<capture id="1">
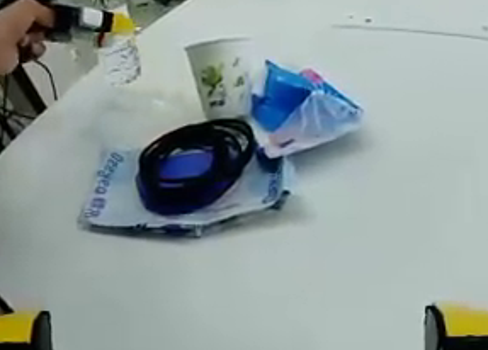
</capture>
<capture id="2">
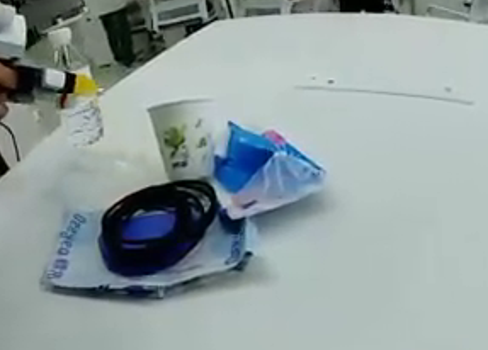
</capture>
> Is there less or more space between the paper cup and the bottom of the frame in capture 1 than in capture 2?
more
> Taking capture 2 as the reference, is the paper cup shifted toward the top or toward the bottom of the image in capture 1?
toward the top
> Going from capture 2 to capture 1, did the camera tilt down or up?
down
